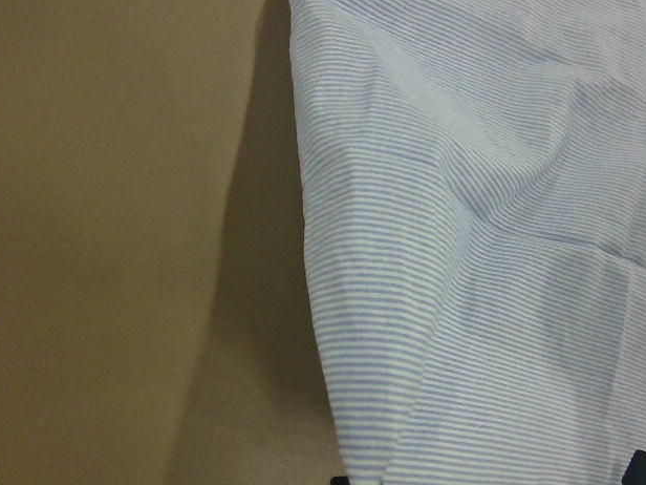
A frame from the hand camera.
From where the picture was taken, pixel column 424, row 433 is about 8.6 in away.
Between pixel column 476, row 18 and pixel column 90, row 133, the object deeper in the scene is pixel column 476, row 18.
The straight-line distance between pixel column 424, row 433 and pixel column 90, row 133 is 7.7 in.
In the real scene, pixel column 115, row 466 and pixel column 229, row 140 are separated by 5.9 in, point to point.
